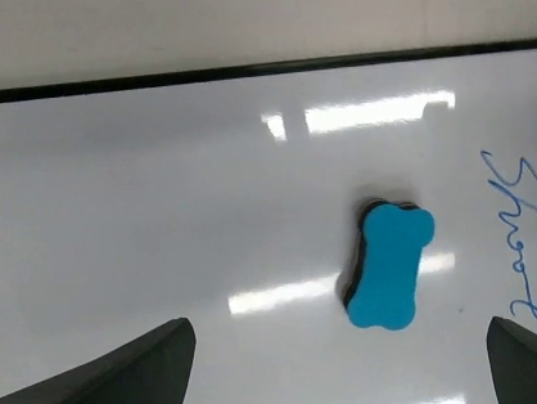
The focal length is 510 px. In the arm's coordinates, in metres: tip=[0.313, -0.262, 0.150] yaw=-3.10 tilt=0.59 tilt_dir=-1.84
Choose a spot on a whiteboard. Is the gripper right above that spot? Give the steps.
Whiteboard: at (103, 210)
Going straight down, the gripper lands at: (290, 223)
Gap right in the image ≈ -0.096 m
Gap up in the image ≈ 0.012 m
Image right, in the arm's axes = (cos(yaw), sin(yaw)) = (cos(-3.10), sin(-3.10)) = (-0.999, -0.042)
Image up, in the arm's axes = (-sin(yaw), cos(yaw)) = (0.042, -0.999)
Move = gap right * image right + gap up * image up = -0.096 * (-0.999, -0.042) + 0.012 * (0.042, -0.999) = (0.096, -0.008) m
New position = tip + move = (0.313, -0.262) + (0.096, -0.008) = (0.409, -0.270) m
Length of the move = sqrt(0.096^2 + (-0.008)^2) = 0.096 m
Lined up (within 0.02 m)? 0.096 >= 0.02, so no
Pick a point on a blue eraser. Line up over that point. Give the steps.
Blue eraser: at (395, 230)
Going straight down, the gripper lands at: (290, 223)
Gap right in the image ≈ 0.054 m
Gap up in the image ≈ -0.002 m
Image right, in the arm's axes = (cos(yaw), sin(yaw)) = (cos(-3.10), sin(-3.10)) = (-0.999, -0.042)
Image up, in the arm's axes = (-sin(yaw), cos(yaw)) = (0.042, -0.999)
Move = gap right * image right + gap up * image up = 0.054 * (-0.999, -0.042) + (-0.002) * (0.042, -0.999) = (-0.054, 0.000) m
New position = tip + move = (0.313, -0.262) + (-0.054, 0.000) = (0.259, -0.262) m
Length of the move = sqrt((-0.054)^2 + 0.000^2) = 0.054 m
Lined up before moving (within 0.02 m)? 0.054 >= 0.02, so no
